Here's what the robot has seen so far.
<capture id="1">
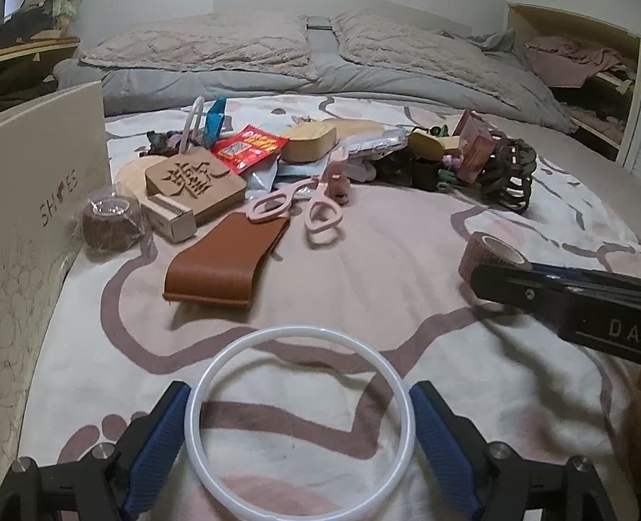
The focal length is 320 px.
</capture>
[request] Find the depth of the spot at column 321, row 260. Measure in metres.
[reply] 0.198
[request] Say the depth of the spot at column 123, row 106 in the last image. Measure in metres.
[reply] 0.659
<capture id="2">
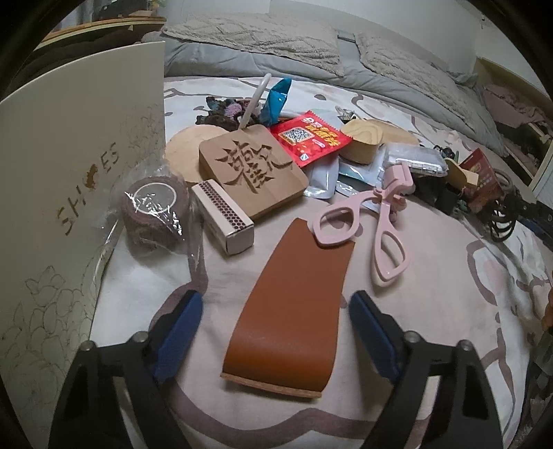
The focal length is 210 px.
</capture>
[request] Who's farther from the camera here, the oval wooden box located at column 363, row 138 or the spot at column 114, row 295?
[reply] oval wooden box located at column 363, row 138
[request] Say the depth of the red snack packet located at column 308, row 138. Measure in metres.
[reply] 0.176
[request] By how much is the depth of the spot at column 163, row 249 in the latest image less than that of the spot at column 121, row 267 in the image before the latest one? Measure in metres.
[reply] 0.059
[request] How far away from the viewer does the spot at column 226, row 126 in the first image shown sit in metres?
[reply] 0.461
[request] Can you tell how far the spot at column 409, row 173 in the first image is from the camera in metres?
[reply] 0.313
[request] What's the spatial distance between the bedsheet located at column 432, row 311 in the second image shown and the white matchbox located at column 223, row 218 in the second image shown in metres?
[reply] 0.151
